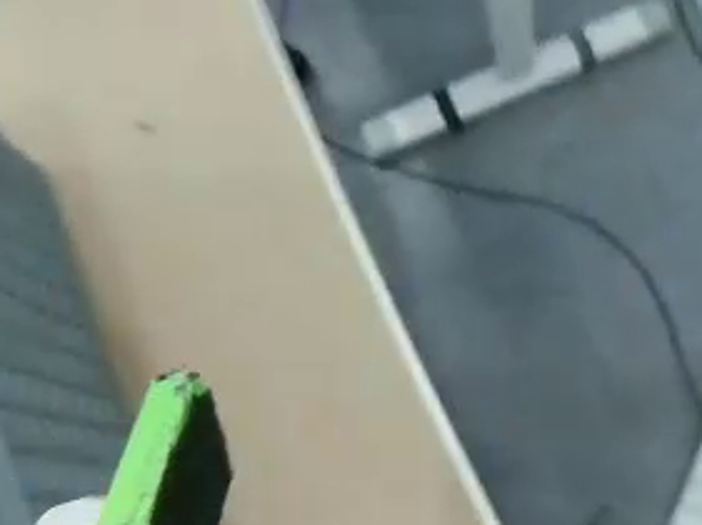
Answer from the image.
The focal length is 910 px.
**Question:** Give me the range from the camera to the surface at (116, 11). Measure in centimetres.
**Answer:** About 47 cm.

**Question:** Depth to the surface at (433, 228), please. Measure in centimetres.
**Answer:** About 134 cm.

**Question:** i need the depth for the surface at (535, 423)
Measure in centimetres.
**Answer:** About 122 cm.

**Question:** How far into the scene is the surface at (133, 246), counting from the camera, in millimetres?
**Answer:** About 426 mm.

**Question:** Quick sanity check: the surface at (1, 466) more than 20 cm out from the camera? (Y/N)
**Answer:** Y.

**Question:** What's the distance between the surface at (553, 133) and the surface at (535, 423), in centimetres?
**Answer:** About 43 cm.

